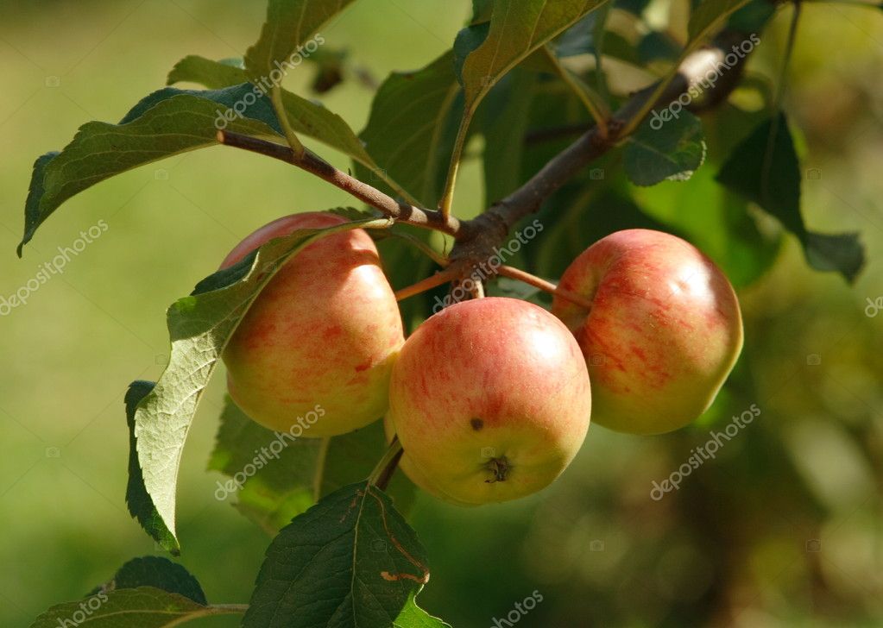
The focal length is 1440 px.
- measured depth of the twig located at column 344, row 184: 0.44 metres.
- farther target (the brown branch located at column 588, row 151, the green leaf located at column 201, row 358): The brown branch.
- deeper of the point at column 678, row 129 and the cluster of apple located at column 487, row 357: The point at column 678, row 129.
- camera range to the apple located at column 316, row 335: 0.44 metres.
